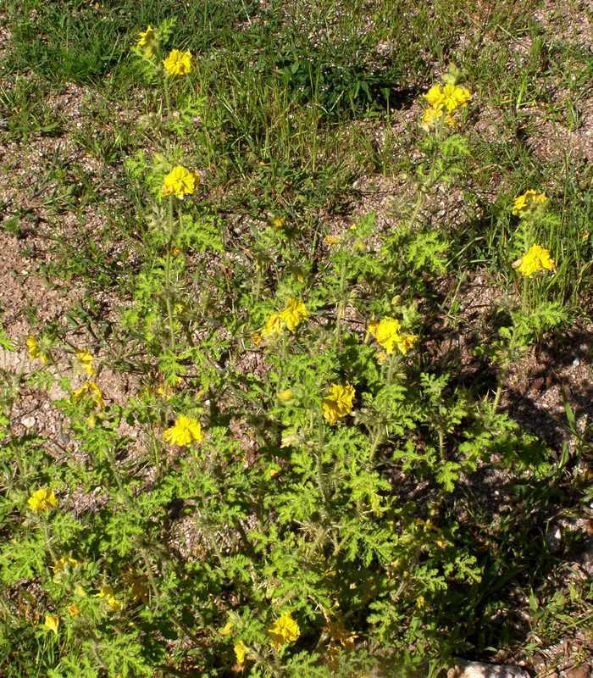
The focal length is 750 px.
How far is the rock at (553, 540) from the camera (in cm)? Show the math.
Endpoints: (554, 525), (554, 551)
Real size: about 12.9 cm
Size in the image = 551 - 525 = 26 px
Distance from the camera = focal length * real size / size in the image = 750 * 12.9 / 26 = 372.1 cm
